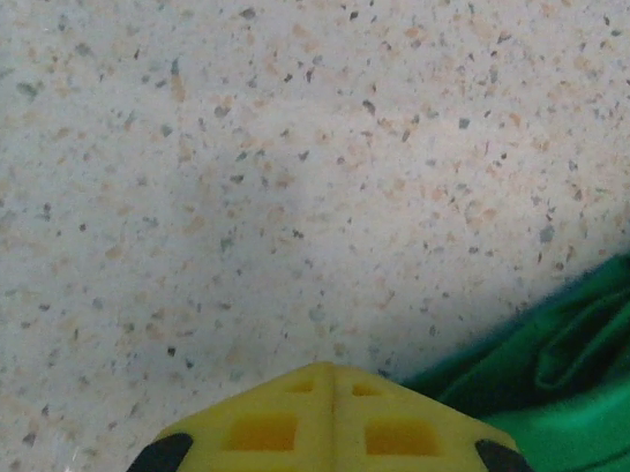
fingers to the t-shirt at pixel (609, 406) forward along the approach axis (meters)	0.01
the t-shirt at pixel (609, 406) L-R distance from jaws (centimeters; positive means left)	-7
